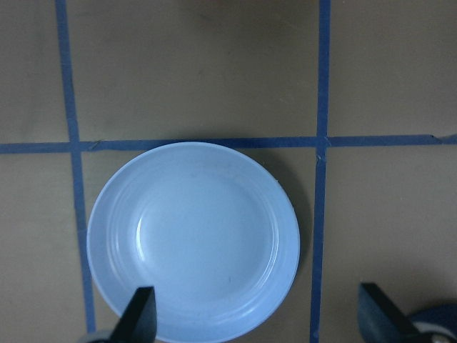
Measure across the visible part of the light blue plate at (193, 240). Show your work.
True span ≈ 20.1 cm
Edges: (86, 242), (299, 242)
Span in pixels = 299 − 86 = 213 px
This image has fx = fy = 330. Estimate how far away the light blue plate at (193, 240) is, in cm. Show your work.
Depth = focal length × true span / span in pixels = 330 × 20.1 / 213 = 31.1 cm
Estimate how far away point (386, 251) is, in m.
0.332
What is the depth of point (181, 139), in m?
0.317
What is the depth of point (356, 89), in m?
0.306
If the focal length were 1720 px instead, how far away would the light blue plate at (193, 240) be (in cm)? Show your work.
Depth = focal length × true span / span in pixels = 1720 × 20.1 / 213 = 162.3 cm
